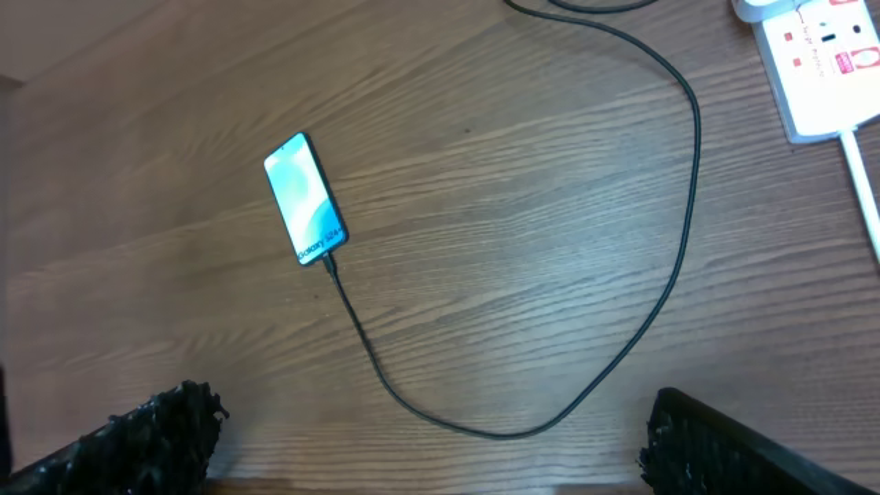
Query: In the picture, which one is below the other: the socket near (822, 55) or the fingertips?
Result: the fingertips
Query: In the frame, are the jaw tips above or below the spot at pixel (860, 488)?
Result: above
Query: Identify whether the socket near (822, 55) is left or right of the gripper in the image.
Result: right
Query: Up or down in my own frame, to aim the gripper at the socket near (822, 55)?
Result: up
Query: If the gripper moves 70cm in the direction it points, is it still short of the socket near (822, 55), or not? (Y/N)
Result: N
